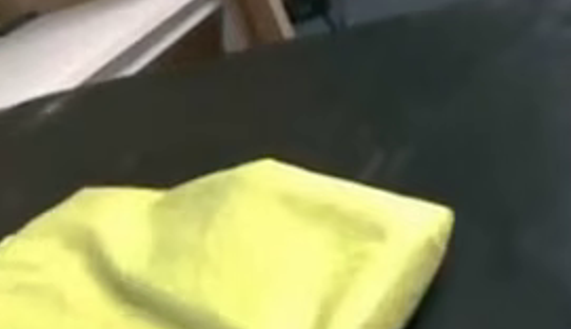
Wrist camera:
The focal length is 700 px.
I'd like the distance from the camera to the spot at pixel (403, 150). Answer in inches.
That's 16 in.

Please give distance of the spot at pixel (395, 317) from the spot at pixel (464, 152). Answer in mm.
About 151 mm, straight-line.

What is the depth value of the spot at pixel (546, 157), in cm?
The camera is 34 cm from the spot at pixel (546, 157).

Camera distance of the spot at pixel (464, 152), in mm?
377 mm, roughly.

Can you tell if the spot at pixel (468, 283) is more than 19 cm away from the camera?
Yes

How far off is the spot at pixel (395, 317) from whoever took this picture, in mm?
The depth is 251 mm.

